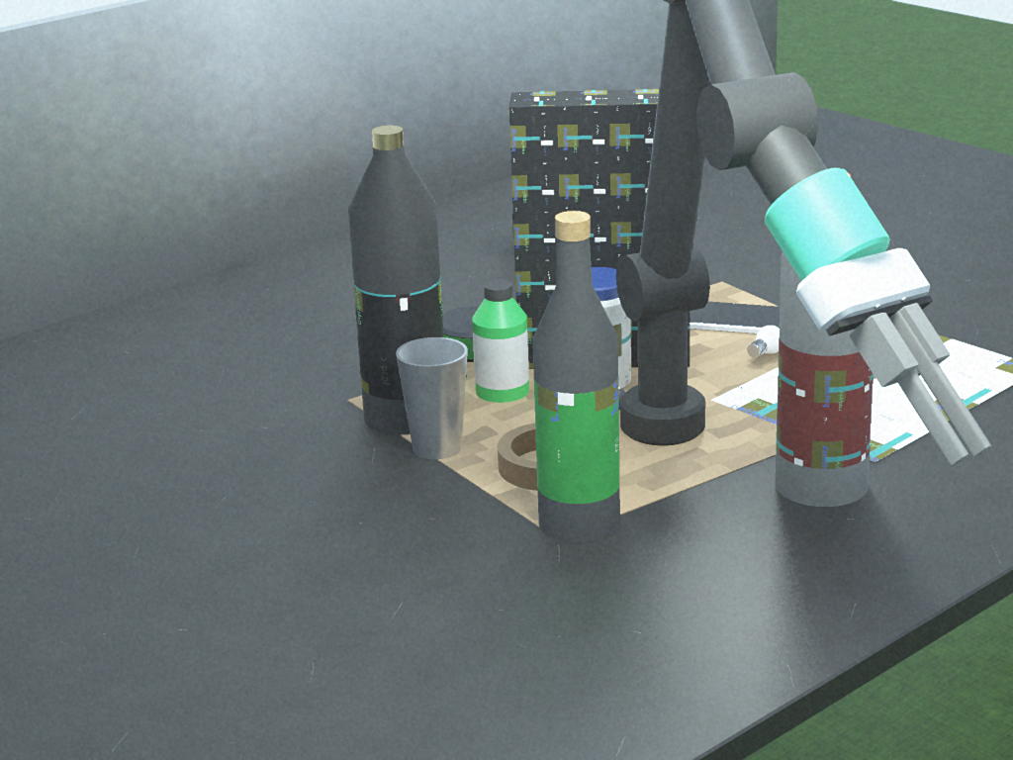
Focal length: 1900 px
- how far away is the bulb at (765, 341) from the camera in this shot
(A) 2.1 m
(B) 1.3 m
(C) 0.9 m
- (A) 2.1 m
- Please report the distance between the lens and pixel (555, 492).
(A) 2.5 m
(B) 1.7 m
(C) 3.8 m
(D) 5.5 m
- (B) 1.7 m
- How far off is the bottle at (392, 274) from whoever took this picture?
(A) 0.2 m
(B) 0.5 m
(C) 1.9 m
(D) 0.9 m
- (C) 1.9 m
